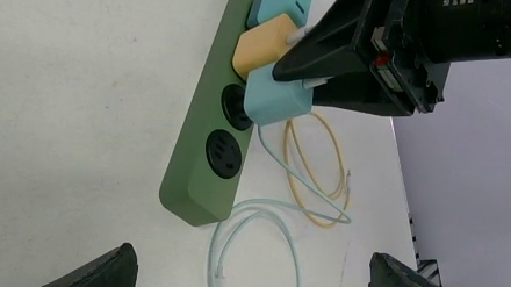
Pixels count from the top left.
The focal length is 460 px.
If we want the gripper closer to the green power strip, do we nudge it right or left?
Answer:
left
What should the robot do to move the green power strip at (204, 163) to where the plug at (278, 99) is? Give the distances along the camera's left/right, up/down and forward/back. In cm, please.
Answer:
right 5.1, up 4.4, back 0.3
